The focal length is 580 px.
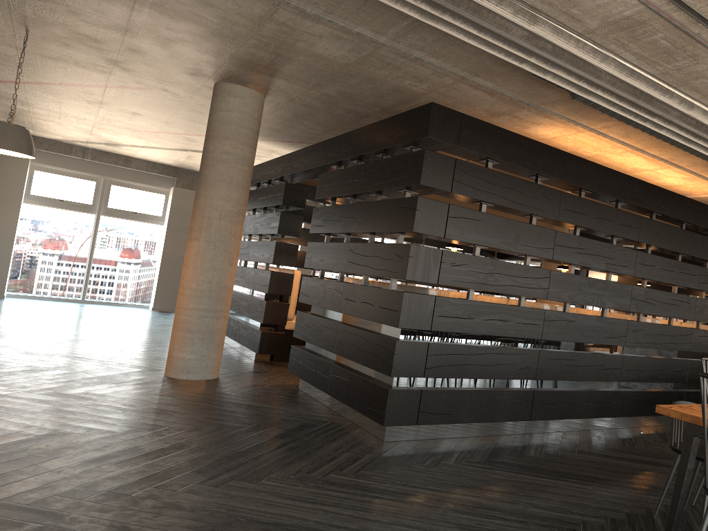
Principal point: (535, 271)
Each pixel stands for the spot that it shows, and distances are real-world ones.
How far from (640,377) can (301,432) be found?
3595 mm

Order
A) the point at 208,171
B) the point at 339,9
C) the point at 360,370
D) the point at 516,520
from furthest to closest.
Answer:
1. the point at 208,171
2. the point at 360,370
3. the point at 339,9
4. the point at 516,520

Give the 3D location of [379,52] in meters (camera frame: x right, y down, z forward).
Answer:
(-1.29, -1.78, 4.69)

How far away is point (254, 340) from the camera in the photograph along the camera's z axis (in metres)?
7.46

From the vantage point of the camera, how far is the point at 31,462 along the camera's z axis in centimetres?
320

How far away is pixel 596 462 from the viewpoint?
479 cm

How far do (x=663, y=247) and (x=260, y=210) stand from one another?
6.00 m

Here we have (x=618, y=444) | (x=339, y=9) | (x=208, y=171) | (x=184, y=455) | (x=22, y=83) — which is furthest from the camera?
(x=22, y=83)

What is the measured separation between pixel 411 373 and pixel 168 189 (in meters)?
11.0

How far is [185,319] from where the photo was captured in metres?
5.89

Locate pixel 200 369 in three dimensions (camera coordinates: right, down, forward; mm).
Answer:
(-3462, 1015, 5939)

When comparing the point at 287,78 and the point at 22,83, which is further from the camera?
the point at 22,83

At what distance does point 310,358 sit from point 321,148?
7.80 ft

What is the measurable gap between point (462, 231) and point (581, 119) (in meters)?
1.76

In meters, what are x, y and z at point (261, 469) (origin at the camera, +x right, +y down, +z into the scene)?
(-1.71, 1.23, 3.58)

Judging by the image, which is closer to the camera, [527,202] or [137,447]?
[137,447]

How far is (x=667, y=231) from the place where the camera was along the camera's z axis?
21.9 feet

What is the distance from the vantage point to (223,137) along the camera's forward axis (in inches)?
236

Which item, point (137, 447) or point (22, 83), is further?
point (22, 83)

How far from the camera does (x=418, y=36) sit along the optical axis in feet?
14.1

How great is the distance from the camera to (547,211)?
5.47 metres

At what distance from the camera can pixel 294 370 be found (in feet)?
20.3

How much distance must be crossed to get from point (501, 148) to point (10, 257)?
1104 cm
